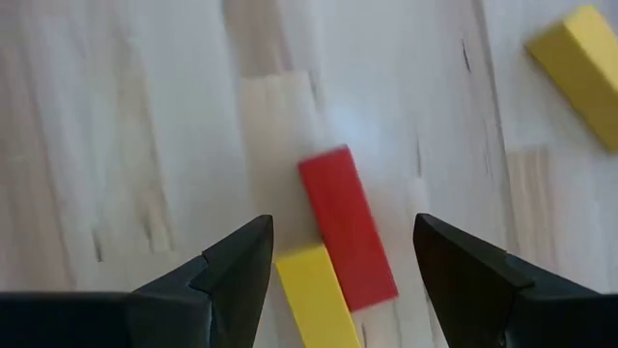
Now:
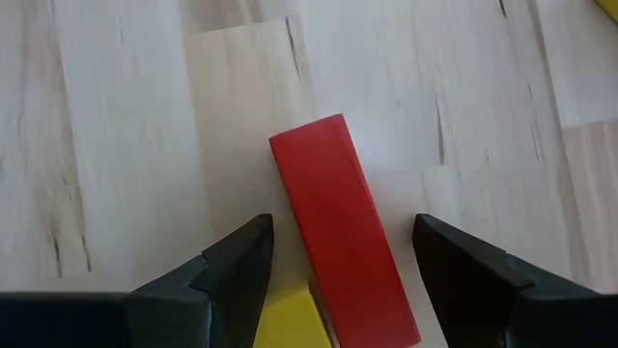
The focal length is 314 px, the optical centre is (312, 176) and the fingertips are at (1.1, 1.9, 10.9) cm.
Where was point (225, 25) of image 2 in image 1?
[264, 75]
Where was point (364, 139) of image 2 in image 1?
[364, 157]
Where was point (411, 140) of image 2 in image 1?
[398, 159]
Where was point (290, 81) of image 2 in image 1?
[311, 116]
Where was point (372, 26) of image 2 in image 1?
[372, 76]
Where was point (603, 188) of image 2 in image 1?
[533, 196]
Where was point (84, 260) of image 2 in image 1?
[167, 242]
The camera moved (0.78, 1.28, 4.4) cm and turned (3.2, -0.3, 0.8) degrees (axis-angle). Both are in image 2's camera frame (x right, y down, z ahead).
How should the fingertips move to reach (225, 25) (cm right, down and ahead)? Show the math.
In image 1: (264, 75)
Lens distortion: small
With the camera's turn undone = (264, 75) rotated by (-3.2, 0.3, -0.8) degrees = (265, 95)
Shift in y = 95 - 25 = 70 px
Pixels from centre = 95 - 176 = -81 px
Depth = (focal length * move down - pixels from centre * move ahead) / shift = (314 * 1.28 - (-81) * 4.4) / 70 = (401.92 - (-356.4)) / 70 = 758.32 / 70 = 10.8 cm
Right of the camera = (x - centre x) * depth / focal length = (225 - 312) * 10.8 / 314 = -3.0 cm
Down from the camera = (y - centre y) * depth / focal length = (25 - 176) * 10.8 / 314 = -5.2 cm
Offset = (right, down, depth) - fingertips = (-3.0, -5.2, 10.8) - (1.1, 1.9, 10.9) = (-4.1, -7.1, -0.1) cm
Would the fingertips close on that exact spot? no
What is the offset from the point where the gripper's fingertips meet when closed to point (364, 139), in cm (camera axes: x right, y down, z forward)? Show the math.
In image 1: (364, 157)
Lens distortion: small
With the camera's turn undone = (364, 157) rotated by (-3.2, 0.3, -0.8) degrees = (365, 174)
Shift in y = 174 - 139 = 35 px
Pixels from centre = 174 - 176 = -2 px
Depth = (focal length * move down - pixels from centre * move ahead) / shift = (314 * 1.28 - (-2) * 4.4) / 35 = (401.92 - (-8.8)) / 35 = 410.72 / 35 = 11.7 cm
Right of the camera = (x - centre x) * depth / focal length = (364 - 312) * 11.7 / 314 = 1.9 cm
Down from the camera = (y - centre y) * depth / focal length = (139 - 176) * 11.7 / 314 = -1.4 cm
Offset = (right, down, depth) - fingertips = (1.9, -1.4, 11.7) - (1.1, 1.9, 10.9) = (0.8, -3.3, 0.8) cm
Would the fingertips close on that exact spot? no
